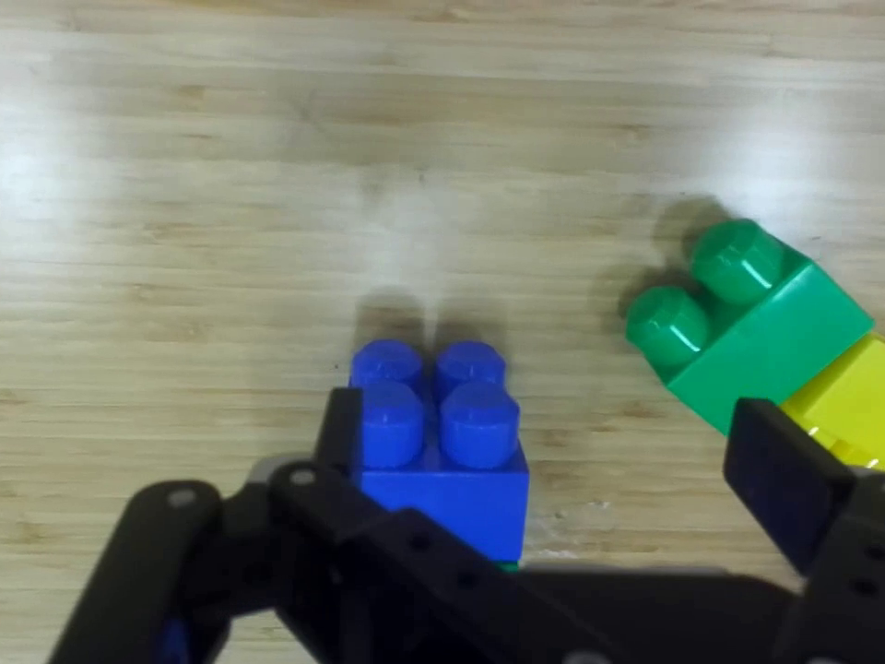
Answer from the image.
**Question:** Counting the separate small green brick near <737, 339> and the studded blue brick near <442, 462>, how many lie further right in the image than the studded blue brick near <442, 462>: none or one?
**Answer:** one

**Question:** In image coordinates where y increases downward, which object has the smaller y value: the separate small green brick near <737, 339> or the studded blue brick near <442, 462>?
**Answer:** the separate small green brick

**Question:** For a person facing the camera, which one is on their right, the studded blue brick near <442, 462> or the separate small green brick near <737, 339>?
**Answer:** the studded blue brick

